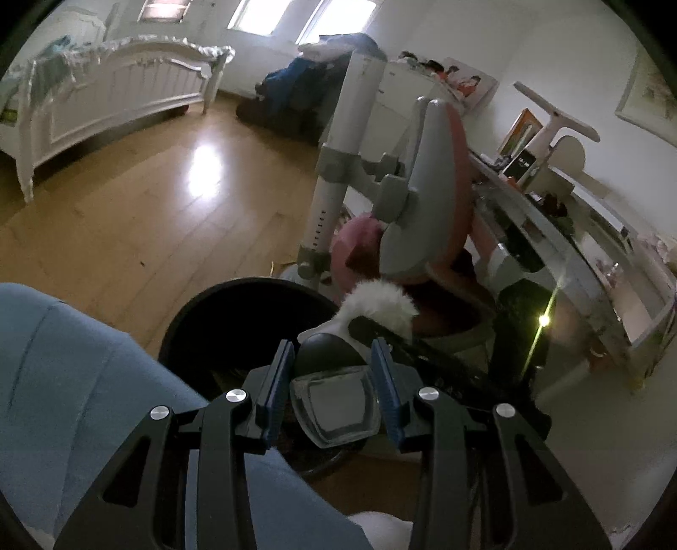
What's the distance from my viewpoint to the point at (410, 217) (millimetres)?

472 millimetres

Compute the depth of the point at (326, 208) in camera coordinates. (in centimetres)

60.7 centimetres

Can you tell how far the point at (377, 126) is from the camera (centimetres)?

181.0 centimetres

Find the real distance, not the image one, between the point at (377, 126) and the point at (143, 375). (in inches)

86.3 inches

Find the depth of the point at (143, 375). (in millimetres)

117 millimetres

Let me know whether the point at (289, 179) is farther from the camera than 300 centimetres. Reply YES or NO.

NO

